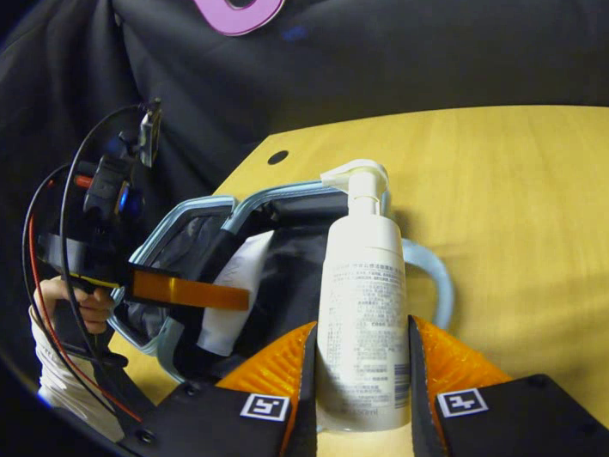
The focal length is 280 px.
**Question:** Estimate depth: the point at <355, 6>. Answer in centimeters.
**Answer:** 35.3 centimeters

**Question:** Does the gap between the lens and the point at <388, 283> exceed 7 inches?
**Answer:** no

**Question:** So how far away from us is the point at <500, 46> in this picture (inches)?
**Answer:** 11.7 inches

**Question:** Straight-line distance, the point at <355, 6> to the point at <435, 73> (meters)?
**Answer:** 0.233 meters

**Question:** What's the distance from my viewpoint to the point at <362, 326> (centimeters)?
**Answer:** 11.0 centimeters

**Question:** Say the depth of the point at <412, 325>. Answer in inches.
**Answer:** 4.6 inches

